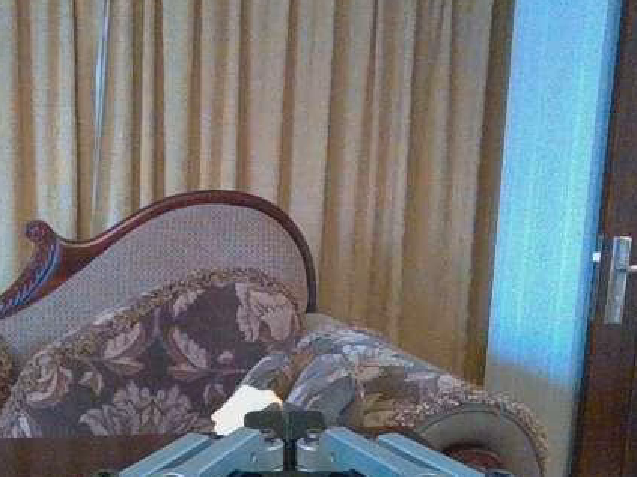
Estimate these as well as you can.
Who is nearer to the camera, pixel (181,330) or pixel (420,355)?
pixel (181,330)
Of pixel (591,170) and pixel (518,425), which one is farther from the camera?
pixel (591,170)
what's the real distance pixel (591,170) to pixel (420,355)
1.09 m
